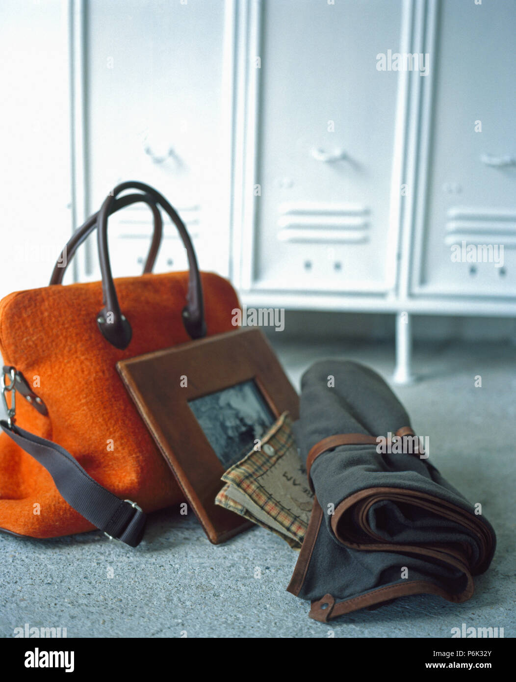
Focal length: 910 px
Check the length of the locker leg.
133 millimeters
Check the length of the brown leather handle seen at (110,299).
181 millimeters
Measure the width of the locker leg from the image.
28 millimeters
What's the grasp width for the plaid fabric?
120 millimeters
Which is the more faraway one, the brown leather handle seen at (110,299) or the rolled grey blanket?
the brown leather handle
